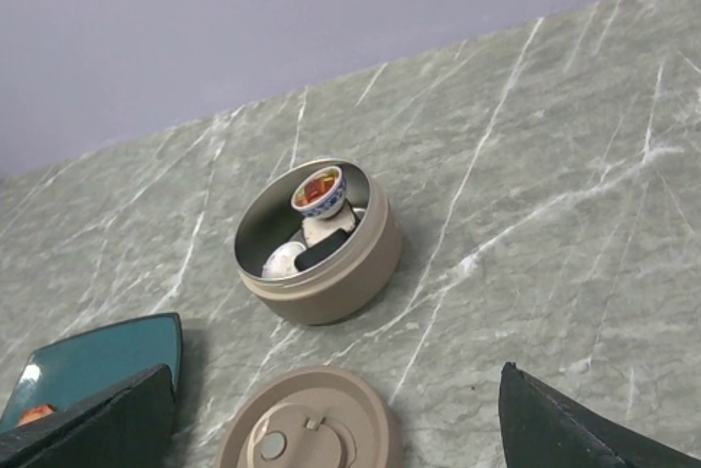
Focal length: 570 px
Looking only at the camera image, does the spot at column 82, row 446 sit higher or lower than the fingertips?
lower
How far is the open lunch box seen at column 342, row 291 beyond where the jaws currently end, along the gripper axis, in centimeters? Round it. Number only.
16
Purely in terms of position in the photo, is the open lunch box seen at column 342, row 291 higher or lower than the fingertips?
higher
